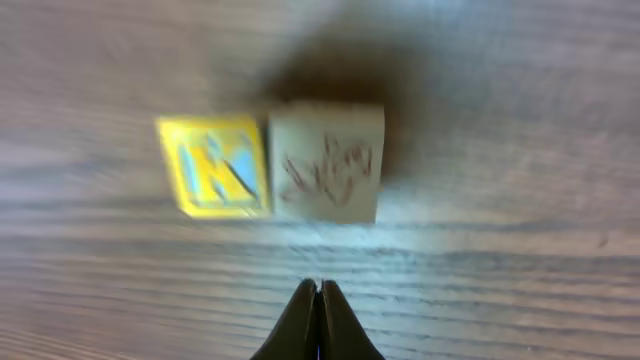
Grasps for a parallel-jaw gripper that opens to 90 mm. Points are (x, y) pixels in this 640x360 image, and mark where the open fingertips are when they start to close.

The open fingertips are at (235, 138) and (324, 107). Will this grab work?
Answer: No

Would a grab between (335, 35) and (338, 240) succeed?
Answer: Yes

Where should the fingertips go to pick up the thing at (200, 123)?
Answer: [[282, 65], [290, 217]]

